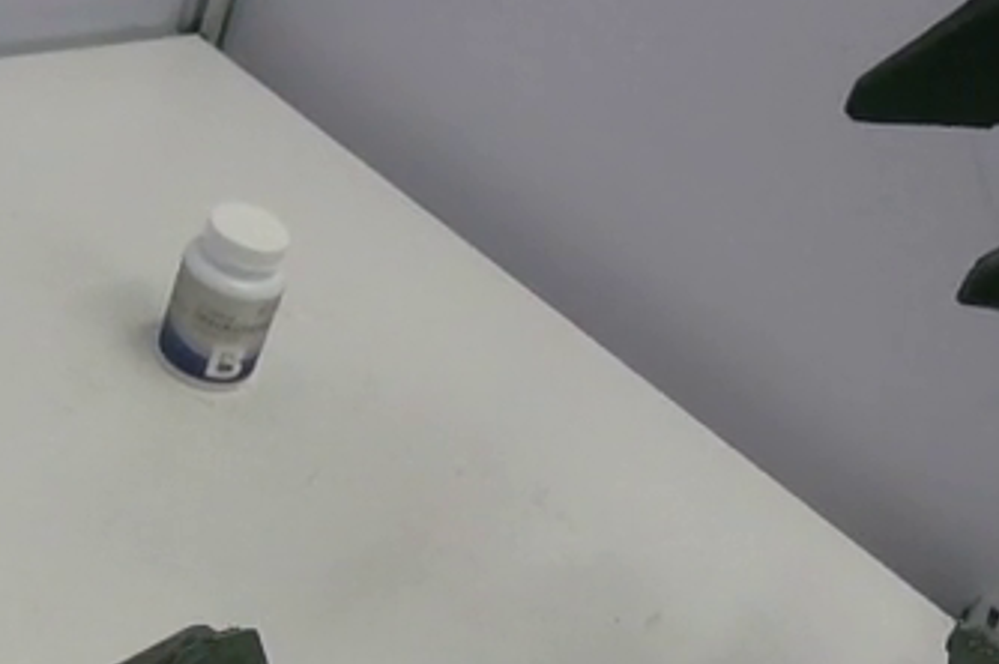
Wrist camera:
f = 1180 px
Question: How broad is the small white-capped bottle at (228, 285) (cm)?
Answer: roughly 4.9 centimetres

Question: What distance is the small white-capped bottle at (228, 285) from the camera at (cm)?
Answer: Its depth is about 56.2 centimetres.

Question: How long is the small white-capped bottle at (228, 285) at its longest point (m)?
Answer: I make the small white-capped bottle at (228, 285) about 0.092 metres.

